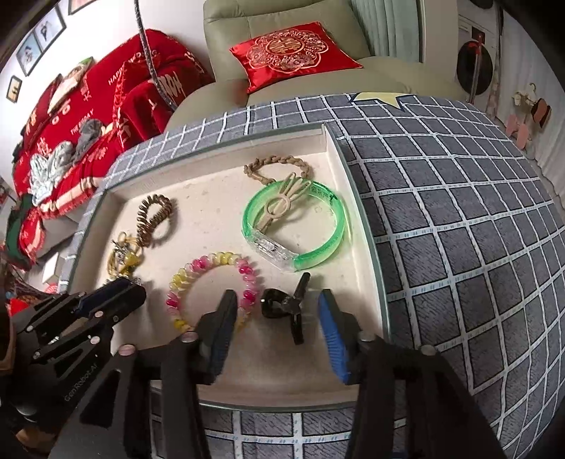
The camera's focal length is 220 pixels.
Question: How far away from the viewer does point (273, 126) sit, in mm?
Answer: The distance from the camera to point (273, 126) is 252 mm.

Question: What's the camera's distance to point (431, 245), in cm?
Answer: In camera coordinates, point (431, 245) has a depth of 13.2 cm.

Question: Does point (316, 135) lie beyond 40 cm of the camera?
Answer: No

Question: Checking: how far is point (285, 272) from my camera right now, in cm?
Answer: Seen from the camera, point (285, 272) lies at a depth of 14.7 cm.

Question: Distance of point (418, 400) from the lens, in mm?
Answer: The camera is separated from point (418, 400) by 45 mm.

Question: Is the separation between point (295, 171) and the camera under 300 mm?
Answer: Yes

